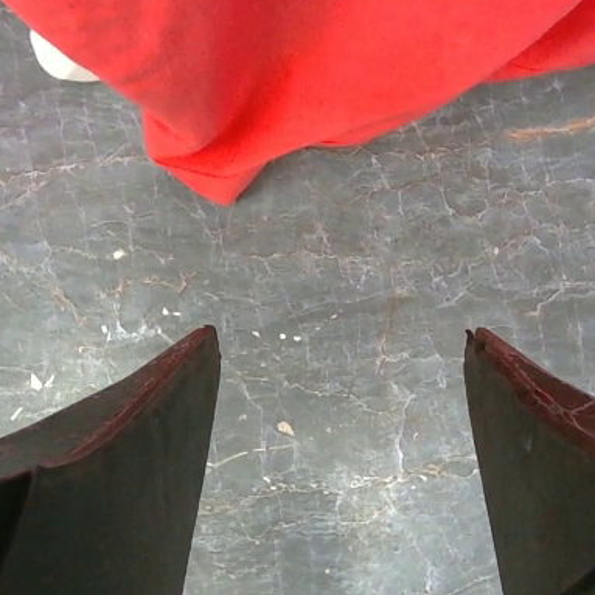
The Euclidean distance from the gripper fingertips to the red cloth at [266, 30] is 0.108 meters.
